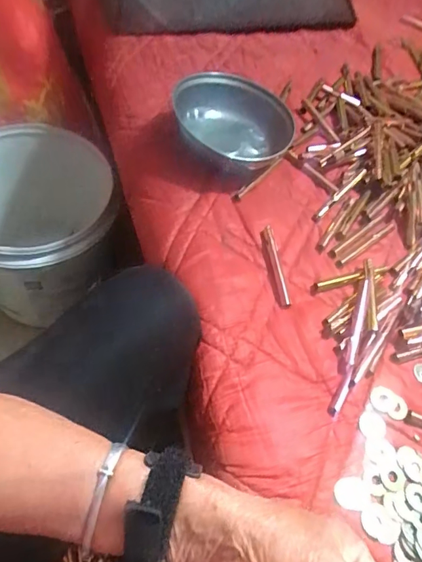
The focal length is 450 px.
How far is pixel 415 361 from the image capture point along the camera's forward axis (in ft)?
1.402

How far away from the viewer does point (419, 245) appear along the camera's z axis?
49.8cm

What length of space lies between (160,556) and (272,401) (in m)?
0.155

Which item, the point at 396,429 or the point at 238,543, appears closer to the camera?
the point at 238,543

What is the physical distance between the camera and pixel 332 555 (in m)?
0.240

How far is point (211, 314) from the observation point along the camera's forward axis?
411mm

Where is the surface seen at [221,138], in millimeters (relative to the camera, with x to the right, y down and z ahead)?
(13, -172, 545)

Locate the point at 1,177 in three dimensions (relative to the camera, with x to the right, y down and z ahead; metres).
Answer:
(-0.397, -0.196, 0.855)

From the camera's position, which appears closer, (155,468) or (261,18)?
(155,468)

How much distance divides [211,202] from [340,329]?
18.9cm

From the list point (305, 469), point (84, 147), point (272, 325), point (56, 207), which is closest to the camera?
point (305, 469)

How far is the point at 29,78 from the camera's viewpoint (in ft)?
2.774

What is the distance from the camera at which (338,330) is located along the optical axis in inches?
16.65

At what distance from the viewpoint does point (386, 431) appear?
38.5 cm

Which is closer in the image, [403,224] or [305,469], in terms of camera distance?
[305,469]

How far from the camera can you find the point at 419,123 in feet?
2.029

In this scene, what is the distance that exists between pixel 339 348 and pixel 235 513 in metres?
0.205

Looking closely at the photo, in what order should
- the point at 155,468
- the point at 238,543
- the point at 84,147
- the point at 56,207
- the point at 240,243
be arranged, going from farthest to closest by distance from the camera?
the point at 56,207 → the point at 84,147 → the point at 240,243 → the point at 155,468 → the point at 238,543

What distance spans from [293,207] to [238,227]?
7.5 centimetres

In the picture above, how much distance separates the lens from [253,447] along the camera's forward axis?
0.358m

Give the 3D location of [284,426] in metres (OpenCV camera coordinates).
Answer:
(0.060, 0.120, 0.370)

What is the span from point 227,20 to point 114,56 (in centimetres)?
16.4

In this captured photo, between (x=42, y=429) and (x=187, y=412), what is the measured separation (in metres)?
0.135
